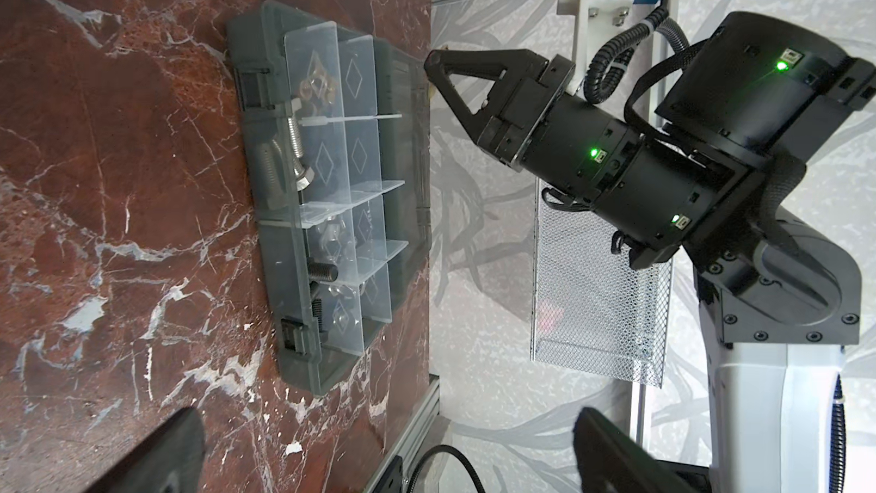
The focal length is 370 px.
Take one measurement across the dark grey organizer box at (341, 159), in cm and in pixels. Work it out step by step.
True size ≈ 29.8 cm
Endpoints: (319, 18), (371, 341)
Size in pixels = √((371 − 319)² + (341 − 18)²) = 327 px
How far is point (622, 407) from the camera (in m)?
0.65
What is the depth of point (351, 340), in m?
0.37
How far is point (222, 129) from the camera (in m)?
0.27
